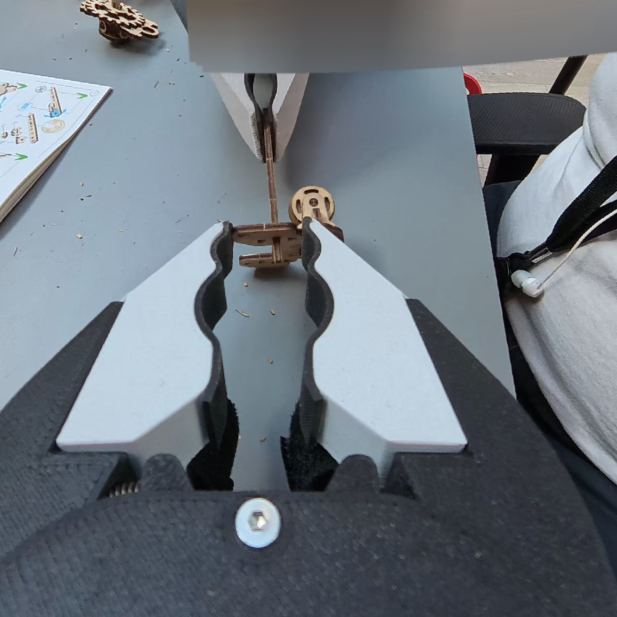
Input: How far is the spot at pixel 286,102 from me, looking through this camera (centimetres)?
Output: Estimated at 17.8 centimetres.
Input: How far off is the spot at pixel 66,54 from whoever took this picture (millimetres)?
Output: 260 millimetres or so.
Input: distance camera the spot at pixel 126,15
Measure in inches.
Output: It's 10.0 inches away.
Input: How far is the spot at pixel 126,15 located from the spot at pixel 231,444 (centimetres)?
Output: My estimate is 31.8 centimetres.
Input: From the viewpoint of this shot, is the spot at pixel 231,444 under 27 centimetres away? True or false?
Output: True.
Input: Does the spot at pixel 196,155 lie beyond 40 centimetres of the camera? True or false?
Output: False.
